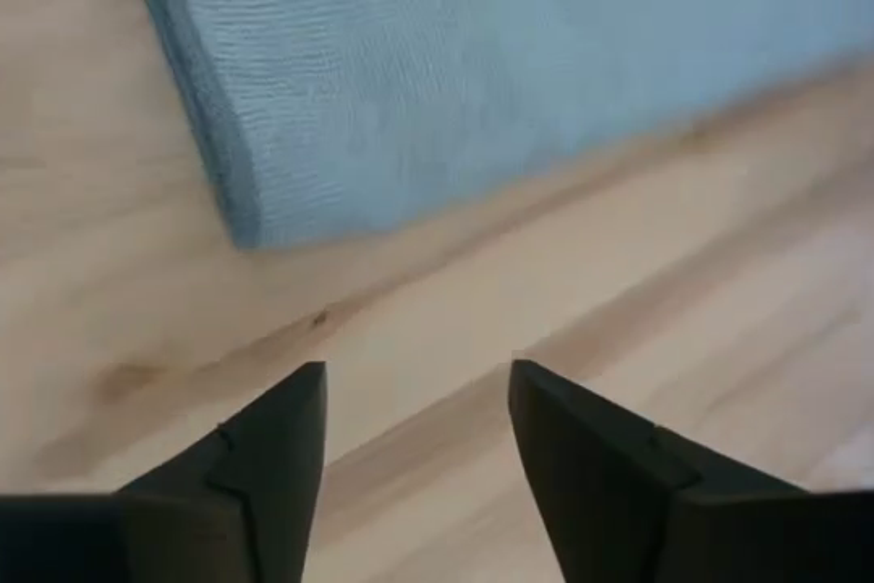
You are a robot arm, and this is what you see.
Moving straight along its axis, the tool tip reaches the level of the grey microfiber towel at (377, 106) after 3 in.
